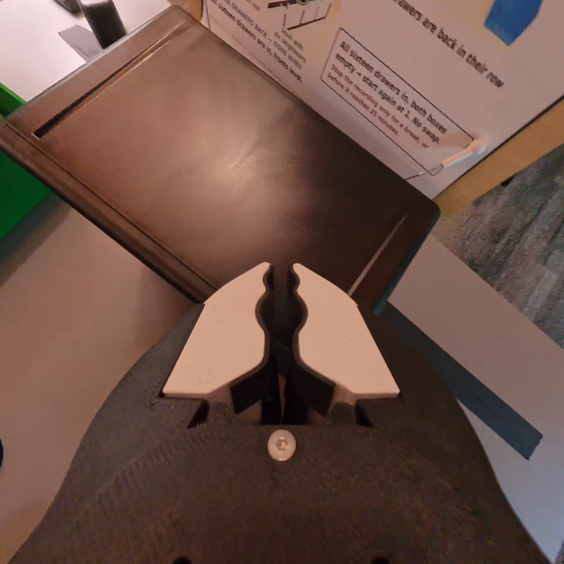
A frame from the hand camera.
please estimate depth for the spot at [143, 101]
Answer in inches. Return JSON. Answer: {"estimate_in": 6.3}
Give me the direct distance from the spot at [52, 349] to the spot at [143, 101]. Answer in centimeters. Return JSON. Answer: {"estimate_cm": 33.7}
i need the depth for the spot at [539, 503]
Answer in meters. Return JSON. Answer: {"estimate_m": 0.349}
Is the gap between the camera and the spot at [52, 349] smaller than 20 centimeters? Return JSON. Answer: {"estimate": false}
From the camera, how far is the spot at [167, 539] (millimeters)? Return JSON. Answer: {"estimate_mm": 38}
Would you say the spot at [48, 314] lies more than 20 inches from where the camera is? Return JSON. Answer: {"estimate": false}
